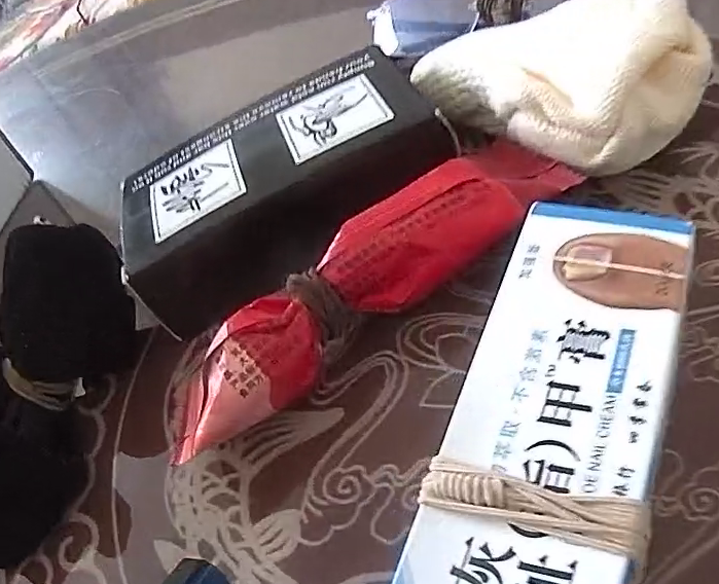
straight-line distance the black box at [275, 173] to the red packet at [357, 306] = 48 millimetres
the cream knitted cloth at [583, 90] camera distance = 150 millimetres
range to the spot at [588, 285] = 132 millimetres
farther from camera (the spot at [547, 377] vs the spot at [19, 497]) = the spot at [19, 497]
